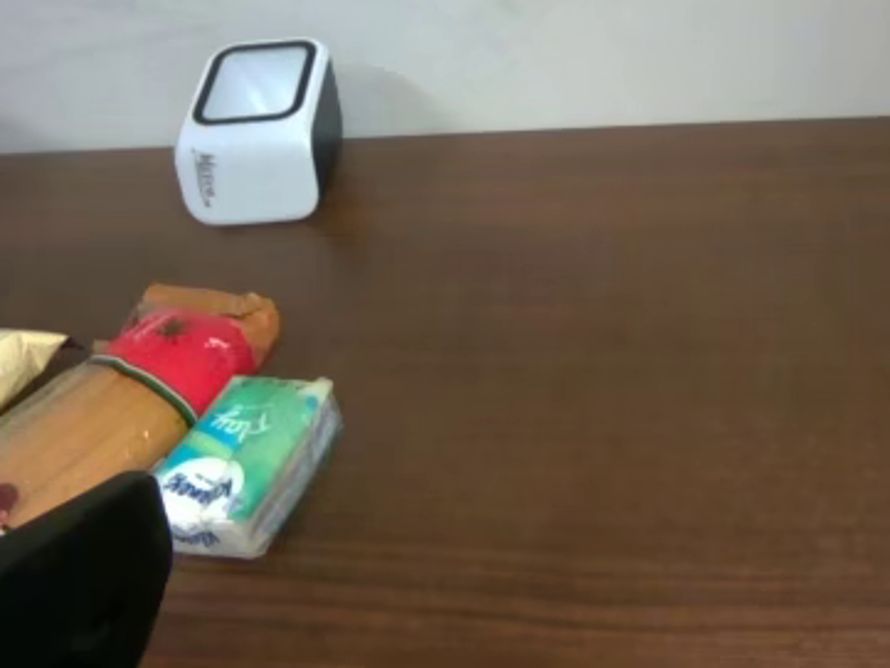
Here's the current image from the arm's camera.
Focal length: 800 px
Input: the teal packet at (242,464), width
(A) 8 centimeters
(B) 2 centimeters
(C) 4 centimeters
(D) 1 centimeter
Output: (A)
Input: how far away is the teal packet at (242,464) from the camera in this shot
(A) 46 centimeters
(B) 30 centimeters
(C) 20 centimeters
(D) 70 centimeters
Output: (B)
